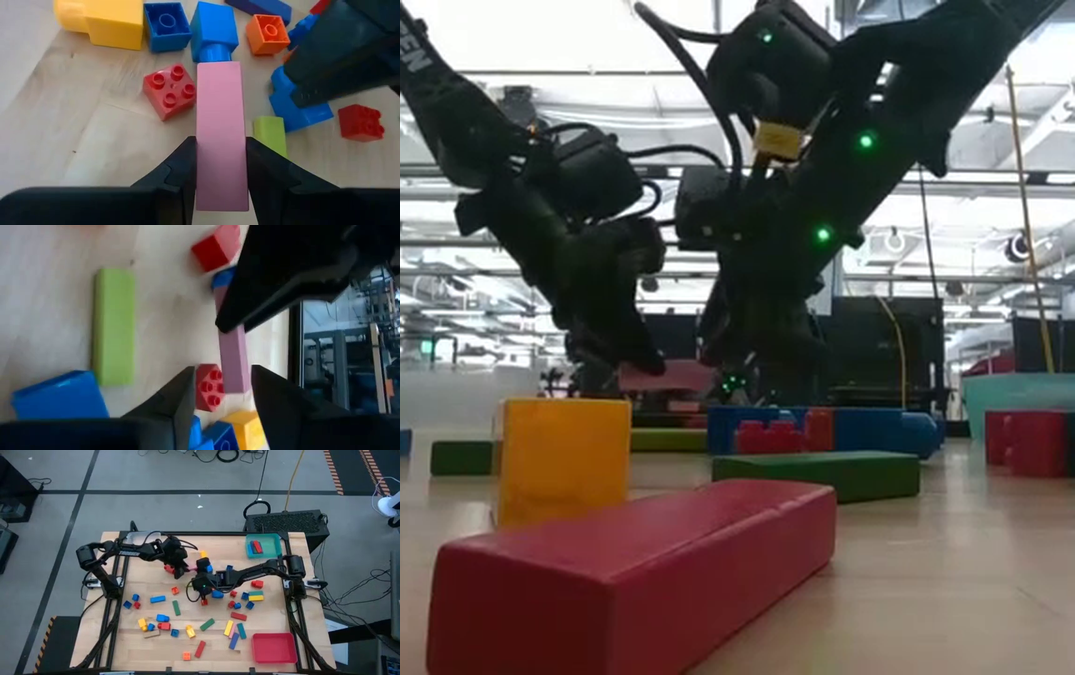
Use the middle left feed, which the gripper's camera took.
Question: If I'm the end effector, what's the offset to the small red studded brick @ (209, 388) from my fingertips, in cm?
Answer: left: 0.3, then down: 5.0, then forward: 5.8

Question: If I'm the end effector, what's the offset to the light green bar @ (113, 324) from my fingertips, in cm?
Answer: left: 6.6, then up: 1.9, then forward: 2.7

